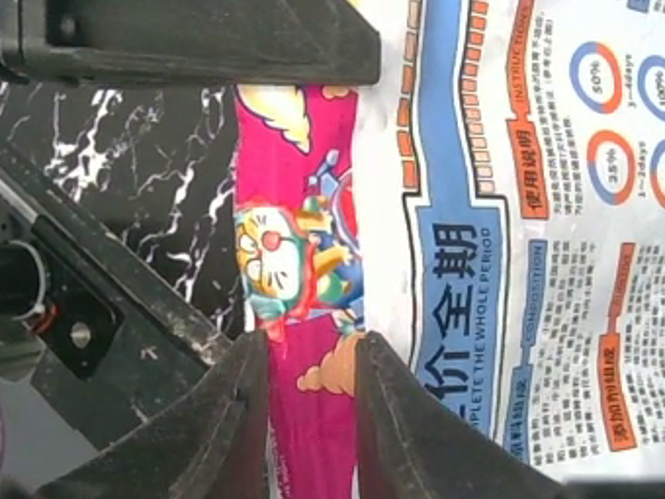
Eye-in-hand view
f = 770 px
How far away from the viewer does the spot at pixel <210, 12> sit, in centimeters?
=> Roughly 17.2 centimeters.
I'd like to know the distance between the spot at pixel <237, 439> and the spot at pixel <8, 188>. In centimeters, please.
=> ~63.2 centimeters
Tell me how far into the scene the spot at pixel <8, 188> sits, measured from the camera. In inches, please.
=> Maybe 26.2 inches.
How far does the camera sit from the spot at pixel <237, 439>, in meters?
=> The spot at pixel <237, 439> sits about 0.100 meters away.
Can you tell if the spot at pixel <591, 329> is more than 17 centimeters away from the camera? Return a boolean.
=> True
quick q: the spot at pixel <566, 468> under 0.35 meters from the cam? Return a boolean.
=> True
